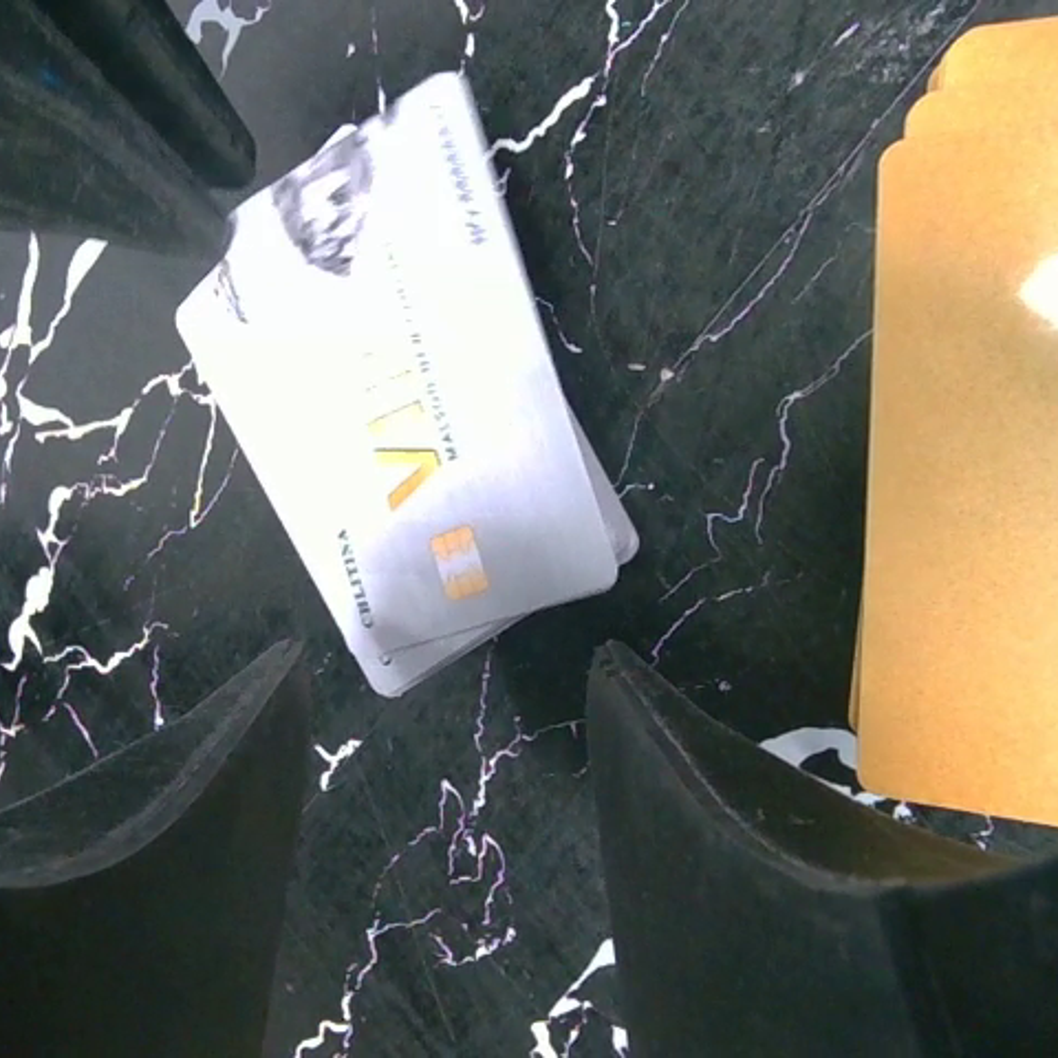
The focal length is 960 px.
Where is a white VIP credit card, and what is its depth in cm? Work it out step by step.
Position in the image: (362, 325)
Edges: (308, 162), (468, 632)
Apparent size = sqrt((468 - 308)^2 + (632 - 162)^2) = 496 px
Physical size ≈ 8.5 cm
Depth = focal length * physical size / apparent size = 960 * 8.5 / 496 = 16.5 cm
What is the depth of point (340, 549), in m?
0.171
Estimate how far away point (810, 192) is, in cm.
14.6
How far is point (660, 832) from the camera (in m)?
0.100
